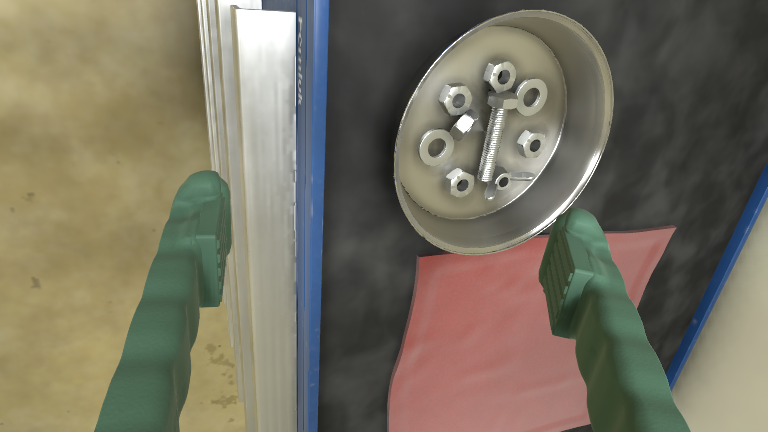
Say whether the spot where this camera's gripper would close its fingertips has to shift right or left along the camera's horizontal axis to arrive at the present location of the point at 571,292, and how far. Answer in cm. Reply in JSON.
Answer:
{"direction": "right", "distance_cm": 5.4}

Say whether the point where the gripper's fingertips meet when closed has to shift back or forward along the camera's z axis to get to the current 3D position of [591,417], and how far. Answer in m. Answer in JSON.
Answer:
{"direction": "back", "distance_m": 0.061}

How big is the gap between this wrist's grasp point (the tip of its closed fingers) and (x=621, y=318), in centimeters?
8.2

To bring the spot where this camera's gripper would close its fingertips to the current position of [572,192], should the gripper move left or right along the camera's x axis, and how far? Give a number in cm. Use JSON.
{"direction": "right", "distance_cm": 12.5}

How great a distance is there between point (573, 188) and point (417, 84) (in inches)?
5.74

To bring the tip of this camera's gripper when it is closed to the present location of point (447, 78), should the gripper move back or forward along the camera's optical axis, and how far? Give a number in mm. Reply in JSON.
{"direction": "forward", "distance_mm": 104}

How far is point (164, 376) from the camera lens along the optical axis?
91 millimetres

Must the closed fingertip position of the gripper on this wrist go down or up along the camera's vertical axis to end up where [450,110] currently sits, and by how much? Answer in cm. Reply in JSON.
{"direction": "up", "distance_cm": 6.7}

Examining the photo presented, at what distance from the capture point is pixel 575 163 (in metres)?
0.325

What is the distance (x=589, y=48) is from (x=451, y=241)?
5.49 inches

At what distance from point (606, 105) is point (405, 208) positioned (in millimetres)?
144

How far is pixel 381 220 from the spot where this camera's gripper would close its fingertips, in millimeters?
148

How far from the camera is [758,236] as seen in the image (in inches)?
19.11

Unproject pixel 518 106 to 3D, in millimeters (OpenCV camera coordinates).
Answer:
(85, -69, 303)

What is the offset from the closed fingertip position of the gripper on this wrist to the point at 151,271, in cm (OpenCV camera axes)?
(-6.0, 0.9, -5.9)

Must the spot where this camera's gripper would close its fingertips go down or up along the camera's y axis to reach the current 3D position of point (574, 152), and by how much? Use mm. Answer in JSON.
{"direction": "up", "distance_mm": 48}

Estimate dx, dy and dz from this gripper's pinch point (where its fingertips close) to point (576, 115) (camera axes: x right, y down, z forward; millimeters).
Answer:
(126, -72, 142)

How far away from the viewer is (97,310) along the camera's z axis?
1.296m

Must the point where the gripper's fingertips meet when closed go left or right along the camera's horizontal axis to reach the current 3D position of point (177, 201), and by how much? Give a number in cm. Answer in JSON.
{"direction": "left", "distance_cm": 6.8}

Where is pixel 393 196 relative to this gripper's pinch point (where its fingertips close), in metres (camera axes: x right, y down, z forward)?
(0.004, -0.018, 0.142)
